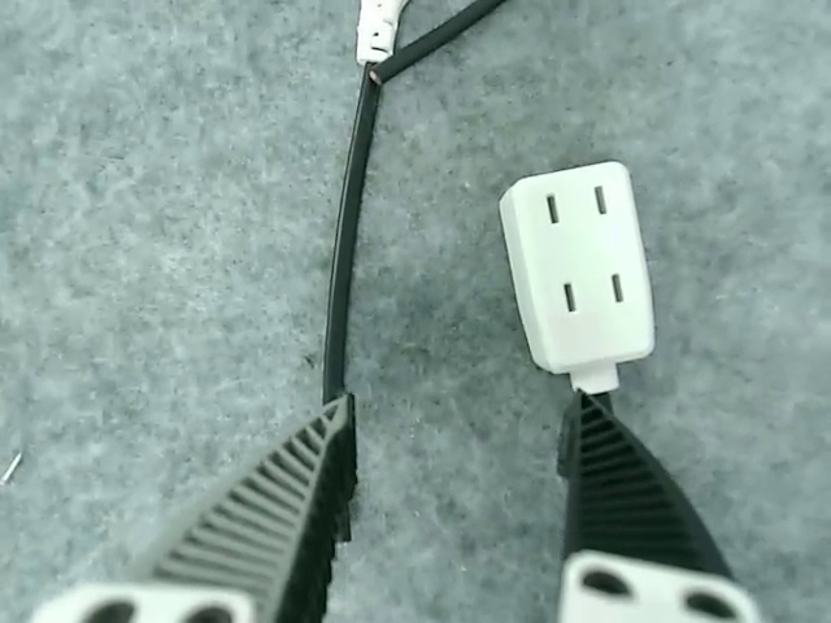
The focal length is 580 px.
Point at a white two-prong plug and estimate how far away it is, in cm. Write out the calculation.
Pixel: (569, 221)
Edge pixels: (561, 172), (602, 393)
Size in pixels = √((602 - 561)² + (393 - 172)²) = 225 px
Physical size ≈ 5.7 cm
Depth = focal length × physical size / size in pixels = 580 × 5.7 / 225 = 14.7 cm
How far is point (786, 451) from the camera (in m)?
0.163
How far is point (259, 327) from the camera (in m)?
0.163
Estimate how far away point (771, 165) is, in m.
0.164
